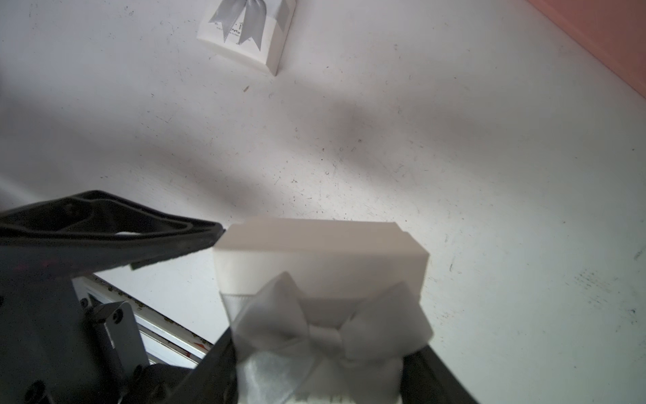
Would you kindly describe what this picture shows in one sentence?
A dark robotic gripper is at a white box with a pale ribbon bow, above a marked white surface where another white box with a grey bow lies, with a pinkish-red area in the upper right corner.
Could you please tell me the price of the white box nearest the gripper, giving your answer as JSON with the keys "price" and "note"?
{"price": null, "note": "The price cannot be determined from the photo."}
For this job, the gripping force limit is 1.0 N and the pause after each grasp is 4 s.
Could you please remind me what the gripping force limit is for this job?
The gripping force limit is 1.0 N.
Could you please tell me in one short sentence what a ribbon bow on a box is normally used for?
It is normally used to decorate a box, often one given as a gift.
Please tell me the depth of the bow seen at column 324, row 333 as seen from the camera. No need to be exact.
Looks like 3 inches.
